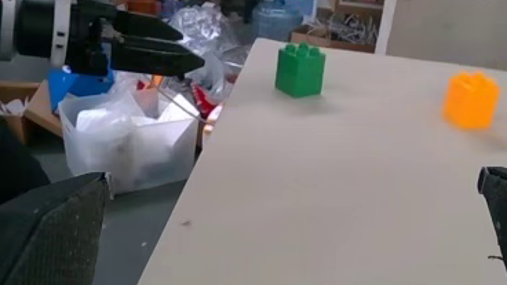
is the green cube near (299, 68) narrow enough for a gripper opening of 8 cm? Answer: yes
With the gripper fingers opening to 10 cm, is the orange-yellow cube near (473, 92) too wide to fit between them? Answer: no
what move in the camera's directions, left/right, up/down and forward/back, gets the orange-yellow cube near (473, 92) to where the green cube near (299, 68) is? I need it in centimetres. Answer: 15.8 cm to the left, 2.5 cm up, 2.2 cm forward
